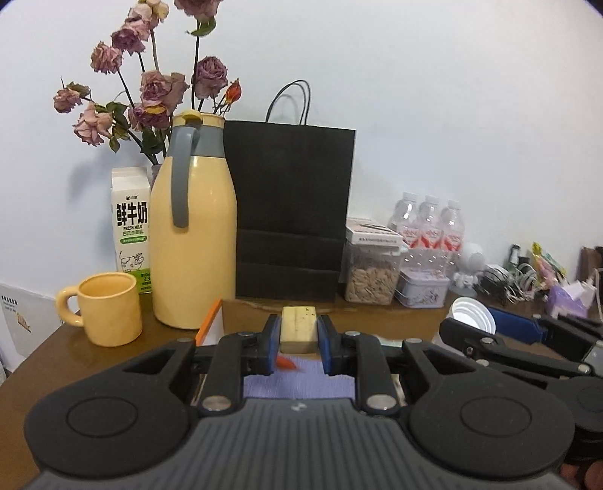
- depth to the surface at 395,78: 54 cm
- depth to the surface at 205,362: 9 cm
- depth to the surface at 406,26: 50 cm
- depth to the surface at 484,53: 51 cm
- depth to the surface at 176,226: 34 cm
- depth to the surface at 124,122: 42 cm
